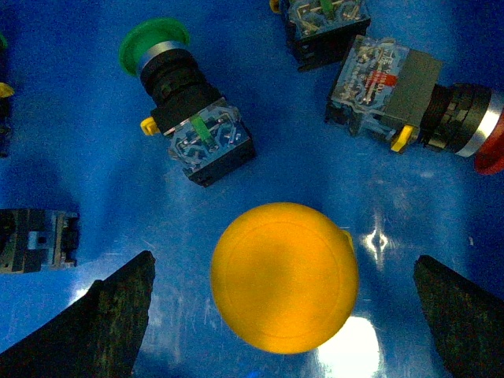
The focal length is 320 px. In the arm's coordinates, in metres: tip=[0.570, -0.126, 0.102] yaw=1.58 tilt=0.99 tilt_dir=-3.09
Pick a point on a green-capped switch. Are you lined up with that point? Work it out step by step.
Green-capped switch: at (180, 102)
Going straight down, the gripper lands at: (279, 258)
Error right in the picture: about -0.043 m
Error up in the picture: about 0.073 m
Picture right, in the arm's axes = (cos(yaw), sin(yaw)) = (cos(1.58), sin(1.58)) = (-0.009, 1.000)
Picture up, in the arm's axes = (-sin(yaw), cos(yaw)) = (-1.000, -0.009)
Move = error right * picture right + error up * picture up = -0.043 * (-0.009, 1.000) + 0.073 * (-1.000, -0.009) = (-0.073, -0.044) m
New position = tip + move = (0.570, -0.126) + (-0.073, -0.044) = (0.497, -0.170) m
Length of the move = sqrt((-0.073)^2 + (-0.044)^2) = 0.085 m
Lined up (within 0.02 m)? 0.085 >= 0.02, so no
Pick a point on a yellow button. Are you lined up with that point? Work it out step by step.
Yellow button: at (283, 287)
Going straight down, the gripper lands at: (279, 258)
Error right in the picture: about 0.000 m
Error up in the picture: about -0.012 m
Picture right, in the arm's axes = (cos(yaw), sin(yaw)) = (cos(1.58), sin(1.58)) = (-0.009, 1.000)
Picture up, in the arm's axes = (-sin(yaw), cos(yaw)) = (-1.000, -0.009)
Move = error right * picture right + error up * picture up = 0.000 * (-0.009, 1.000) + (-0.012) * (-1.000, -0.009) = (0.012, 0.000) m
New position = tip + move = (0.570, -0.126) + (0.012, 0.000) = (0.582, -0.126) m
Length of the move = sqrt(0.012^2 + 0.000^2) = 0.012 m
Lined up (within 0.02 m)? 0.012 < 0.02, so yes
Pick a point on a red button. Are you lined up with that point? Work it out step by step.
Red button: at (394, 86)
Going straight down, the gripper lands at: (279, 258)
Error right in the picture: about 0.051 m
Error up in the picture: about 0.076 m
Picture right, in the arm's axes = (cos(yaw), sin(yaw)) = (cos(1.58), sin(1.58)) = (-0.009, 1.000)
Picture up, in the arm's axes = (-sin(yaw), cos(yaw)) = (-1.000, -0.009)
Move = error right * picture right + error up * picture up = 0.051 * (-0.009, 1.000) + 0.076 * (-1.000, -0.009) = (-0.076, 0.050) m
New position = tip + move = (0.570, -0.126) + (-0.076, 0.050) = (0.494, -0.076) m
Length of the move = sqrt((-0.076)^2 + 0.050^2) = 0.091 m
Lined up (within 0.02 m)? 0.091 >= 0.02, so no
